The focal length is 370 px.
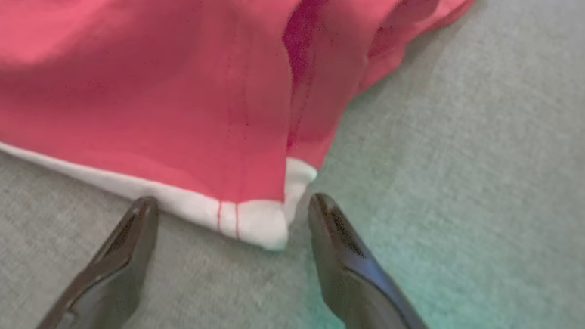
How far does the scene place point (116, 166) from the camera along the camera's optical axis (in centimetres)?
10.2

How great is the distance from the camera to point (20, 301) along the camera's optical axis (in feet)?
0.27

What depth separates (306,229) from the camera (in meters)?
0.11

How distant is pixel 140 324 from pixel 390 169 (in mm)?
87

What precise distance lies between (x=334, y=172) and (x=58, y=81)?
3.38 inches

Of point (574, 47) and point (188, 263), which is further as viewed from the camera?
point (574, 47)

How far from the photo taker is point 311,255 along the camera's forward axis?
10.4 cm

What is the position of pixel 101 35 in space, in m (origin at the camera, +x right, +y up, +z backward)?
(-0.050, 0.034, -0.092)

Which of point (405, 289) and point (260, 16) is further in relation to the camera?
point (405, 289)

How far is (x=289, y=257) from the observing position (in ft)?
0.34

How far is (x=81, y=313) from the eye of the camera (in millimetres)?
64

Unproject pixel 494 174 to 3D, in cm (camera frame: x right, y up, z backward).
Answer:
(6.5, -0.3, -13.3)

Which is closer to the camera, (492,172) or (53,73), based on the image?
(53,73)

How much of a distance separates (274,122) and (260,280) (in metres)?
0.04

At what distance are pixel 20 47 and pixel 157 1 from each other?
43 millimetres

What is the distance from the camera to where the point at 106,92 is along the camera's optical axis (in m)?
0.10

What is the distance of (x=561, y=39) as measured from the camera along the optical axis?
0.20 m

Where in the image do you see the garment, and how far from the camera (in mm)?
(166, 48), 98 mm
